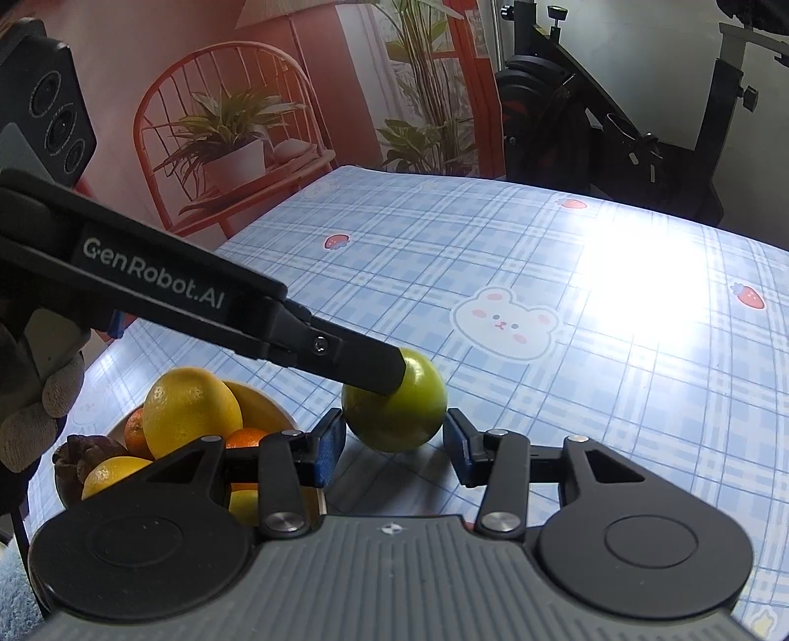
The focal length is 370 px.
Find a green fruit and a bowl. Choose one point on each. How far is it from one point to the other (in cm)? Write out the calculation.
Green fruit: pixel (400, 414), depth ~ 12.7 cm
Bowl: pixel (276, 409), depth ~ 17.0 cm
Gap in the image plane ~ 5.9 cm
Depth gap = 17.0 - 12.7 = 4.3 cm
Total distance = sqrt(gap in the image plane**2 + depth gap**2) = sqrt(5.9**2 + 4.3**2) = 7.3 cm
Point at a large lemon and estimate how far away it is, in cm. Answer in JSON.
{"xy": [193, 409], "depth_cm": 15.6}
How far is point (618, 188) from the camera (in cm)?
80.2
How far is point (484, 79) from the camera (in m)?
0.821
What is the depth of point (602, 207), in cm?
28.3
